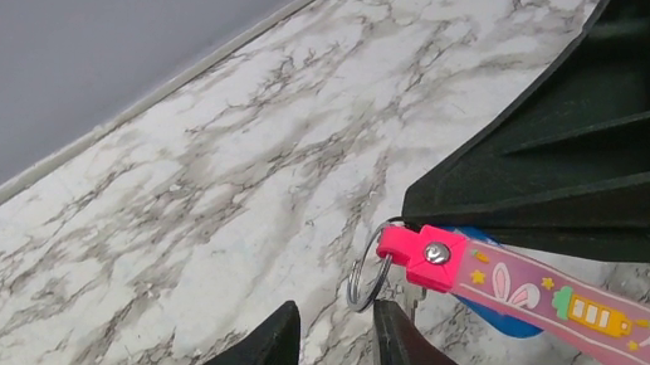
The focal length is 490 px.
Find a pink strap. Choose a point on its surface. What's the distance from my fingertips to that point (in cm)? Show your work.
Where the fingertips would meet: at (336, 312), depth ~ 14.9 cm
Pink strap: at (645, 345), depth ~ 13.2 cm
Forward = object depth - fingertip depth = 13.2 - 14.9 = -1.7 cm
Right of the fingertips ~ 8.4 cm
Down from the fingertips ~ 0.7 cm
Distance = sqrt(forward**2 + right**2 + down**2) = sqrt((-1.7)**2 + 8.4**2 + 0.7**2) = 8.6 cm
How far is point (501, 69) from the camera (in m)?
0.473
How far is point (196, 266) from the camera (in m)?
0.399
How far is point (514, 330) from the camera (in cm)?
15.0
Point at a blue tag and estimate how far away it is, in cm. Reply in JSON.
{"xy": [508, 325], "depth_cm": 14.9}
